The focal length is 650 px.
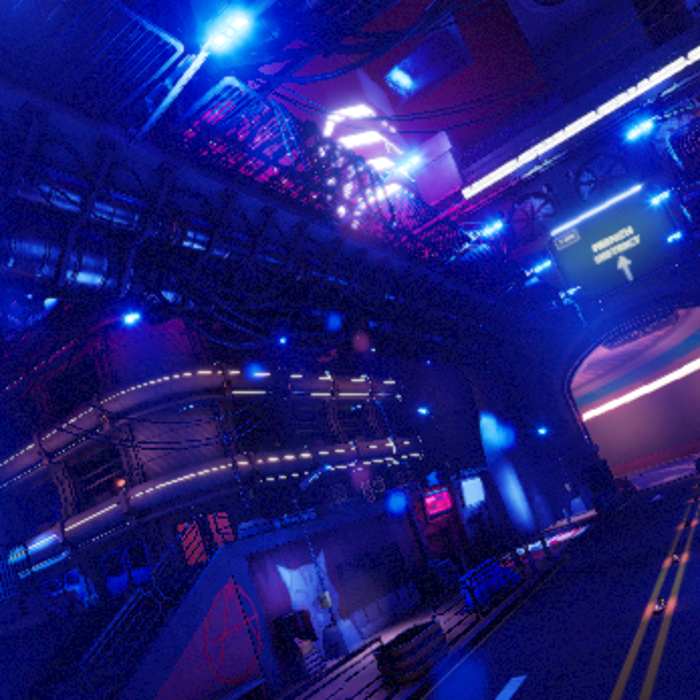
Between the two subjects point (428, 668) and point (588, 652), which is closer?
point (588, 652)

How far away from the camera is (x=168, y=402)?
98.3 feet

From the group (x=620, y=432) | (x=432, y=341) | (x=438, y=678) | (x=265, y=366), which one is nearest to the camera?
(x=438, y=678)

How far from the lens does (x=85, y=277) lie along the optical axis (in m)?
14.0

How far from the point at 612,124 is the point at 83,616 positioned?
143 ft

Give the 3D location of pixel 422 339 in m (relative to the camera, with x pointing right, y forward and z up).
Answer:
(3.21, 28.41, 0.33)

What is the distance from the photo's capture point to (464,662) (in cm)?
1511

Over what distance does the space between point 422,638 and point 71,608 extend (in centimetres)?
1403

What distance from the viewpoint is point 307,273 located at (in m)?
19.5

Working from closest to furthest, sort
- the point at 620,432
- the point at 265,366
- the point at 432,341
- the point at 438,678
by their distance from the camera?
the point at 438,678 → the point at 432,341 → the point at 265,366 → the point at 620,432

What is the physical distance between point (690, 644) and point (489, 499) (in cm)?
2869

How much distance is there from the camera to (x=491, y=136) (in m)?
57.4

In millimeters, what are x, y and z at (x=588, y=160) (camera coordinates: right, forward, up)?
(17114, 47208, 13376)

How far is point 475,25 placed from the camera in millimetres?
59768

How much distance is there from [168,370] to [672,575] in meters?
22.6

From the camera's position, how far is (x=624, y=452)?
74924 millimetres

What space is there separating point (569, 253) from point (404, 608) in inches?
1119

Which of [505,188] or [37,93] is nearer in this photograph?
[37,93]

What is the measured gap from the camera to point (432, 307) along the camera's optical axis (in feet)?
89.2

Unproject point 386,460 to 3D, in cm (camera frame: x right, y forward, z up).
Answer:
(244, 4237, -752)

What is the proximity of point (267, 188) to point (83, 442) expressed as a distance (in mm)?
19488

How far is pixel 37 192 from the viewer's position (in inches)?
482

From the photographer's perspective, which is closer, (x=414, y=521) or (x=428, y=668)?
(x=428, y=668)
